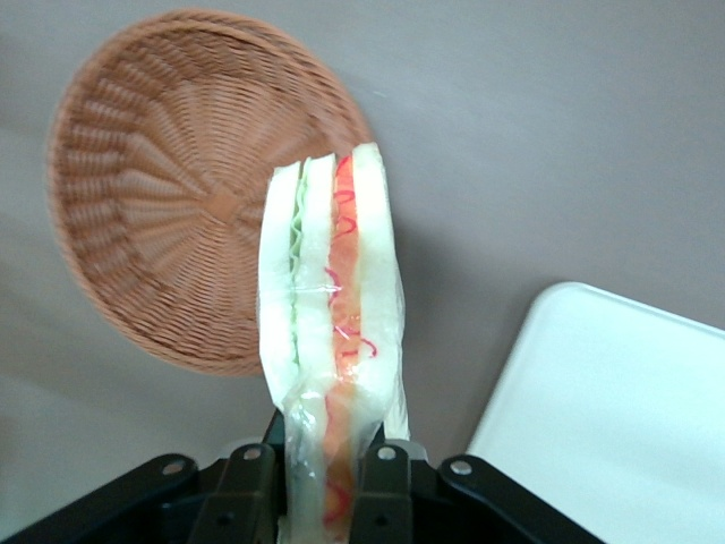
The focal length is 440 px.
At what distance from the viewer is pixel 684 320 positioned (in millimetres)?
368

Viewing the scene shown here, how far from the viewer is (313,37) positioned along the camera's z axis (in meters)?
0.365

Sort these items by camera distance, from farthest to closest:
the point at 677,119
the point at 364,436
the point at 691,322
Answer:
1. the point at 691,322
2. the point at 677,119
3. the point at 364,436

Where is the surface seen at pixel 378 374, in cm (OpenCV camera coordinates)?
(0.4, 3.1, 13.9)

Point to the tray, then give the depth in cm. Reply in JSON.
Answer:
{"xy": [612, 421], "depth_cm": 39.9}

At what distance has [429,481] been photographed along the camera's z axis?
0.367 feet

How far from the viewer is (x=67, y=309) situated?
18.34 inches

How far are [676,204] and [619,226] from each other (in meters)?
0.045

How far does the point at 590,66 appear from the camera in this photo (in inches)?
13.34

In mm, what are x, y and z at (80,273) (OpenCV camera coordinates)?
(-254, -4, 390)

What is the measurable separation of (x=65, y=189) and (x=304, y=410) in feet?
1.194

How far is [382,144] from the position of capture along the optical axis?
0.376 meters

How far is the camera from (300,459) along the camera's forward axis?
126 millimetres

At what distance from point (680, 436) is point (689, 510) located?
7.3 cm

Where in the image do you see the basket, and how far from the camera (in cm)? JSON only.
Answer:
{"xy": [170, 227], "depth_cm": 40.9}

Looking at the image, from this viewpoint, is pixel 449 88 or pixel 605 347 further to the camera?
pixel 605 347

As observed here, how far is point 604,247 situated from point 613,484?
8.95 inches

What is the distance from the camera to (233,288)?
41.2 centimetres

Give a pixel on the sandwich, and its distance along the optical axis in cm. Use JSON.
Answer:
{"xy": [332, 329], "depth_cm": 14.6}

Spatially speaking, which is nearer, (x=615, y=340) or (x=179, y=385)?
(x=615, y=340)
